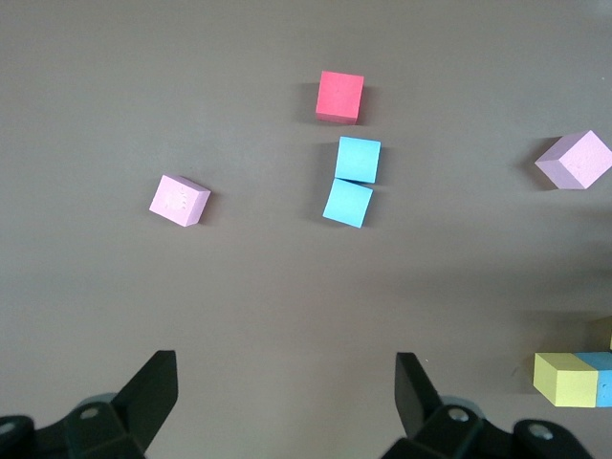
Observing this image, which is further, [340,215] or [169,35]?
[169,35]

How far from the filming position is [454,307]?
2.055 ft

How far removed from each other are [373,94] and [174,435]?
0.702 metres

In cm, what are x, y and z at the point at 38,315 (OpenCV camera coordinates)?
(-49.3, 14.9, 67.0)

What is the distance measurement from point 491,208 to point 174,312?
22.34 inches

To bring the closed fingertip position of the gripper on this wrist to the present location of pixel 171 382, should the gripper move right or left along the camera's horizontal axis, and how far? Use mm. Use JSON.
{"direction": "left", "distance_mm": 45}

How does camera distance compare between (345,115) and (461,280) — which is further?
(461,280)

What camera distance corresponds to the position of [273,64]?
1.944 feet

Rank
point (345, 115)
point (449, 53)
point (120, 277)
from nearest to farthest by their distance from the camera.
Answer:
point (345, 115), point (449, 53), point (120, 277)

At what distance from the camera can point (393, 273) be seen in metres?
0.625

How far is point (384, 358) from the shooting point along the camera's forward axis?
0.645 metres

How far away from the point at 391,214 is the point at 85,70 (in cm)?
56.1

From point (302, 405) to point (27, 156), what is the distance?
2.134 ft

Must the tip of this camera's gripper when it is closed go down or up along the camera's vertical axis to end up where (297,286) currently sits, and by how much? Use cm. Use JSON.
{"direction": "down", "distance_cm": 2.8}

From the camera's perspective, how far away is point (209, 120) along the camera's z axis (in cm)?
60.9

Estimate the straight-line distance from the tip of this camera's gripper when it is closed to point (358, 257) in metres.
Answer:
0.470

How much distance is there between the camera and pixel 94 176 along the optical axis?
2.074 ft

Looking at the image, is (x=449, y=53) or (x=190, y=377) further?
(x=190, y=377)

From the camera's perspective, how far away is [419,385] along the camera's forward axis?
12.3 cm

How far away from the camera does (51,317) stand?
66.9 cm

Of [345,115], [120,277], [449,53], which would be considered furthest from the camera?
[120,277]

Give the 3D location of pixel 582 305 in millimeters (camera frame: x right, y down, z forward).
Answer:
(459, 121, 615)

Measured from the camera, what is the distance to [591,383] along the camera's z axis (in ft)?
1.865

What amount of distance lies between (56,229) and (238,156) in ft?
1.150

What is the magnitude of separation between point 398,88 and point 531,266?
0.365m

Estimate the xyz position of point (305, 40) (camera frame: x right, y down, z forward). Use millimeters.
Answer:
(-5, -306, 585)

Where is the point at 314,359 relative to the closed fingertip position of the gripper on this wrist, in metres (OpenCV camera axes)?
(0.019, 0.159, 0.488)
